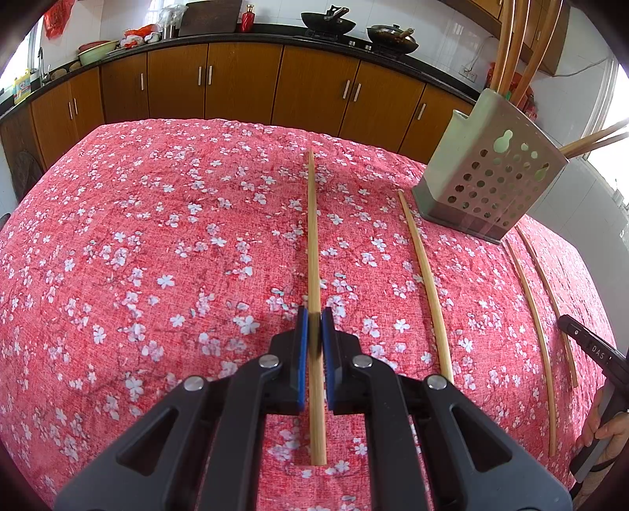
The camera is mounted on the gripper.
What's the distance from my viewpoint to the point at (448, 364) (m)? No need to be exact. Its depth is about 0.12 meters.
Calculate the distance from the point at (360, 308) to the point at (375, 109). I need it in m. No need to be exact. That's roughly 1.30 meters.
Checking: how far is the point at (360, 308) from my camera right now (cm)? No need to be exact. I'd estimate 14 centimeters.
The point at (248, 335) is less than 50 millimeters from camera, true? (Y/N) N.
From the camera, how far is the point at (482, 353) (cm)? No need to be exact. It's roughly 14 centimeters from the lens.
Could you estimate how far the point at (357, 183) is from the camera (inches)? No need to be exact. Depth: 9 inches.
